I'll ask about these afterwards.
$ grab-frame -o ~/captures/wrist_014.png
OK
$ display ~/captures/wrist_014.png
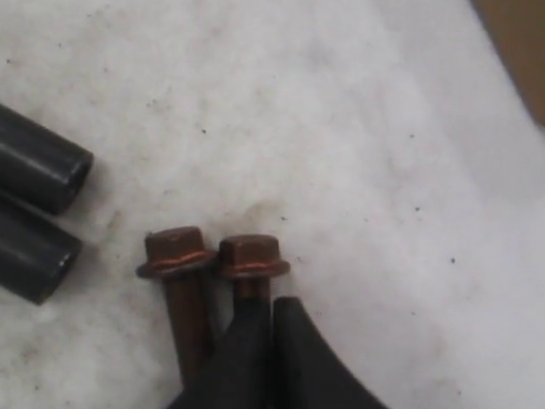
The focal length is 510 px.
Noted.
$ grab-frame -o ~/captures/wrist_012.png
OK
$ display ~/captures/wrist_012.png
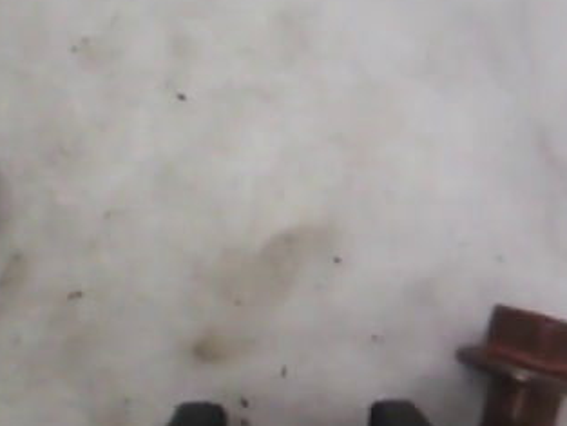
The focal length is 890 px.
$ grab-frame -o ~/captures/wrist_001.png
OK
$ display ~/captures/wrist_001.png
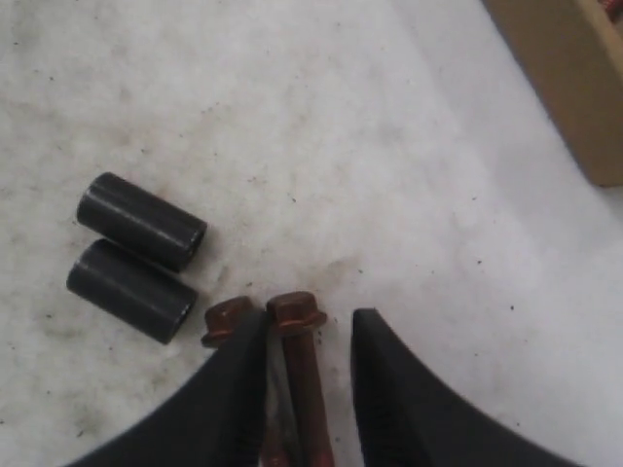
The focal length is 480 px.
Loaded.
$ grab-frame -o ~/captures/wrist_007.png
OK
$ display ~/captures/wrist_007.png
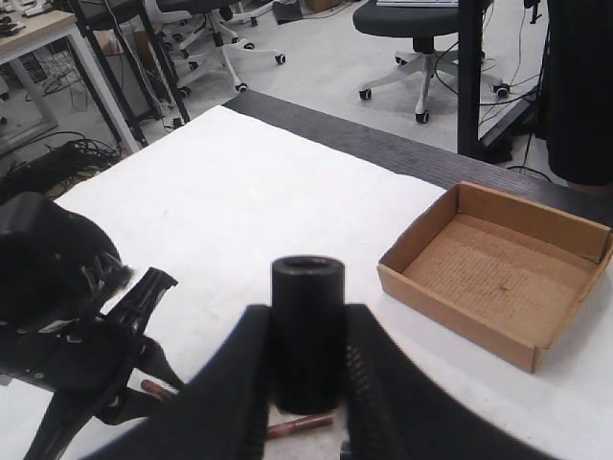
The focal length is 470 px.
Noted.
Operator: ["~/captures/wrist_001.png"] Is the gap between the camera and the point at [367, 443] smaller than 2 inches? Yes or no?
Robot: no
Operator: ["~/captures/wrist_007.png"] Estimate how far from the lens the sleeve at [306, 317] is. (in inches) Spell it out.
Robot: four inches
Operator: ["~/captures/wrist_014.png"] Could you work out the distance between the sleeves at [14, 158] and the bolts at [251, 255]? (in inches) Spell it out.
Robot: two inches
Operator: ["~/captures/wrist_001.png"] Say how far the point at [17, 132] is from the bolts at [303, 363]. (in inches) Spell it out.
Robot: five inches
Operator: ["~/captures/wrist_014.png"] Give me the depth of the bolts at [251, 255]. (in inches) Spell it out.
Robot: five inches
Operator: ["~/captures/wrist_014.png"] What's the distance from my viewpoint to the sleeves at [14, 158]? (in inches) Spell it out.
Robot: five inches
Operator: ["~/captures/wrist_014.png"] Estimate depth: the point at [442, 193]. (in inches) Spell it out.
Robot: six inches
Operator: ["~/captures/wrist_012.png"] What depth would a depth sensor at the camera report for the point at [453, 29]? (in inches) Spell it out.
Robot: five inches
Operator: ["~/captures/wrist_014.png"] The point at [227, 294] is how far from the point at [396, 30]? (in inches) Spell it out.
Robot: four inches
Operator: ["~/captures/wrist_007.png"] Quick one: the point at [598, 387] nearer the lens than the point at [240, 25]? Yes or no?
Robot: yes
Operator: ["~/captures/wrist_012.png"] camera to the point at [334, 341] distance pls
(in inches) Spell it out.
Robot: five inches
